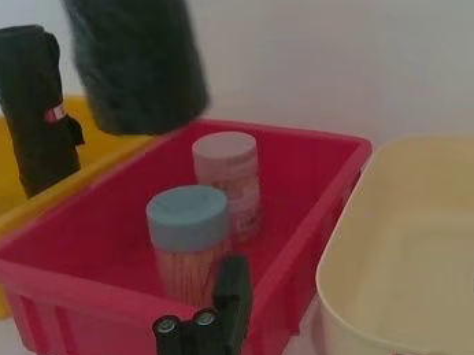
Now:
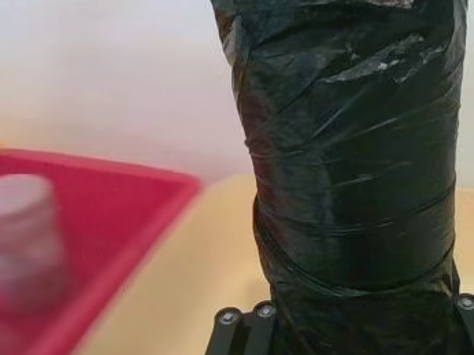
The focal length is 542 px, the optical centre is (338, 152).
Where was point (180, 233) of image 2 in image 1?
[371, 174]
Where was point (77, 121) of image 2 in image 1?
[248, 101]
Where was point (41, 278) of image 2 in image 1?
[248, 215]
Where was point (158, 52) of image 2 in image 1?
[327, 40]
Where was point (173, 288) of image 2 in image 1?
[366, 218]
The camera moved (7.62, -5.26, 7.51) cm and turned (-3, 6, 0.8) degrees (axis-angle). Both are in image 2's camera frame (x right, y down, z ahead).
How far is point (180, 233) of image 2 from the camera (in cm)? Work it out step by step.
Same point in image 1: (371, 174)
Lens distortion: small
With the camera's turn undone = (371, 174) rotated by (3, -6, -0.8) degrees = (314, 146)
Disparity in x = 314 − 180 = 134 px
Pixels from centre = 314 − 338 = -24 px
Depth = (focal length × move right − pixels from centre × move ahead) / disparity = (542 × 7.62 − (-24) × 7.51) / 134 = (4130.04 − (-180.24)) / 134 = 4310.28 / 134 = 32.2 cm
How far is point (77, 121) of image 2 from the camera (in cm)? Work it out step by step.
Same point in image 1: (248, 101)
Lens distortion: small
With the camera's turn undone = (248, 101) rotated by (3, -6, -0.8) degrees = (187, 72)
Disparity in x = 187 − 77 = 110 px
Pixels from centre = 187 − 338 = -151 px
Depth = (focal length × move right − pixels from centre × move ahead) / disparity = (542 × 7.62 − (-151) × 7.51) / 110 = (4130.04 − (-1134.01)) / 110 = 5264.05 / 110 = 47.9 cm
